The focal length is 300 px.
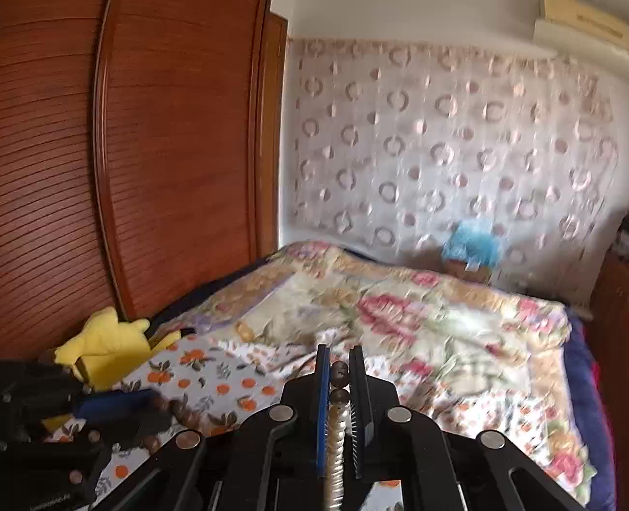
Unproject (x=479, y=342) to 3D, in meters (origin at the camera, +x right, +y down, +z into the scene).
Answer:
(0.576, 0.300, 0.909)

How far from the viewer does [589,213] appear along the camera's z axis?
1.279 meters

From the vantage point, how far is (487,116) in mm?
1485

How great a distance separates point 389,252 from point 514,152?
1132 millimetres

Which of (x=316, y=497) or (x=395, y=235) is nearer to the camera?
(x=316, y=497)

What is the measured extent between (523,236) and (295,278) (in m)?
1.470

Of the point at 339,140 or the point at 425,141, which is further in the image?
the point at 339,140

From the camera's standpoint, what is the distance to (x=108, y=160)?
70.3 cm

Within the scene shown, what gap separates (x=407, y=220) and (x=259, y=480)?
2058 mm

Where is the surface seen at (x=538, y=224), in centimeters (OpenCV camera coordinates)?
(140.5, -23.2, 151.0)

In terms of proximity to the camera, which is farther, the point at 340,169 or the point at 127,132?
the point at 340,169

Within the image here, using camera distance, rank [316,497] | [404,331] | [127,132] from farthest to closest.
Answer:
1. [404,331]
2. [127,132]
3. [316,497]

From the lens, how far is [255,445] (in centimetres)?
6.4

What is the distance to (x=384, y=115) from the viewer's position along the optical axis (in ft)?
5.927

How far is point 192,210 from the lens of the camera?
3.486 ft

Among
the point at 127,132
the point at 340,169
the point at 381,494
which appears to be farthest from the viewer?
the point at 340,169

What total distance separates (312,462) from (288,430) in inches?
0.53

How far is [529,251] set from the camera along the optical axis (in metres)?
1.583

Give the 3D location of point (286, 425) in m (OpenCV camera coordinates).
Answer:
(-0.008, 0.046, 0.072)

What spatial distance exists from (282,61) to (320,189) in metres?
1.076

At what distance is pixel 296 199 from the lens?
2.351 meters

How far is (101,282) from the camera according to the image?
2.579 ft

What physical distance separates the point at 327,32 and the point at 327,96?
53.2 centimetres
